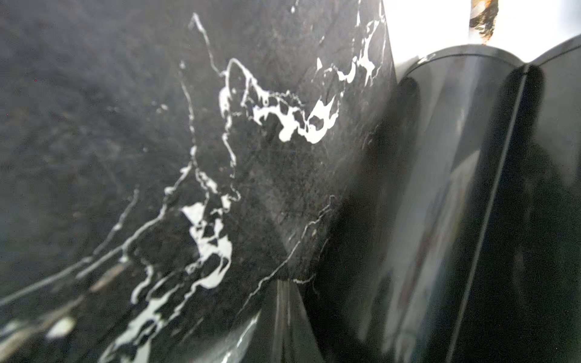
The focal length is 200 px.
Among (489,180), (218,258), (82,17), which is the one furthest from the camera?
(489,180)

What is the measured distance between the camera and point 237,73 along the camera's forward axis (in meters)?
0.060

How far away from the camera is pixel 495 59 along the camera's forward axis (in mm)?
109

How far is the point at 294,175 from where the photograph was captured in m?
0.088

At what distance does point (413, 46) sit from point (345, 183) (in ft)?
0.362

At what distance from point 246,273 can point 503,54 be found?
0.553ft

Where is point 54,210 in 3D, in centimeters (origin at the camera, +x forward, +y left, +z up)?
(4.0, 4.5, -0.6)

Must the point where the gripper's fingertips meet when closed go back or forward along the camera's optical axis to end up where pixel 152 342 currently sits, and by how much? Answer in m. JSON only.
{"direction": "back", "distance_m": 0.036}

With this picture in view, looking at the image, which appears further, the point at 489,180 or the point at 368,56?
the point at 368,56

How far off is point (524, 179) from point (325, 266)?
0.321 ft

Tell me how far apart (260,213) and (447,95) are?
0.378ft

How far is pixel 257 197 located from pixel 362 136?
8.3cm

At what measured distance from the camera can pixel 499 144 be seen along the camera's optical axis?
0.094m

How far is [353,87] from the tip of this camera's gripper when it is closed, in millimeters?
102

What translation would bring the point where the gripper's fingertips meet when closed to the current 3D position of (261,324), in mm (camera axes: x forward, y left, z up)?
(-29, 7, 5)

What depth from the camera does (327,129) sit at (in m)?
0.098

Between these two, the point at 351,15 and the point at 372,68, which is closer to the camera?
the point at 351,15

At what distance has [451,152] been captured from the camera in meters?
0.097

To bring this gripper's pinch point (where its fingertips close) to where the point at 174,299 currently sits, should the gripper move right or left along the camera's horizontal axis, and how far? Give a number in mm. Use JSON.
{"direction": "left", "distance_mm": 33}

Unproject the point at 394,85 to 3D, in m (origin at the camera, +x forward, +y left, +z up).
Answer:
(0.142, -0.077, 0.060)

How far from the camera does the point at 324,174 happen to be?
0.104 metres

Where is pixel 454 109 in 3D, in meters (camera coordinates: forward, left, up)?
(0.105, -0.088, 0.033)

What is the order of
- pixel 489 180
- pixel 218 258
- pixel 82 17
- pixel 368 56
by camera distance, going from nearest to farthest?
1. pixel 82 17
2. pixel 218 258
3. pixel 489 180
4. pixel 368 56

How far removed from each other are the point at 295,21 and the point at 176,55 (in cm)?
4.4

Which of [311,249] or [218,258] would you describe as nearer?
[218,258]

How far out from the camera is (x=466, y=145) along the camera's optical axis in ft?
0.315

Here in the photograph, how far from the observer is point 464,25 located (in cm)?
19.4
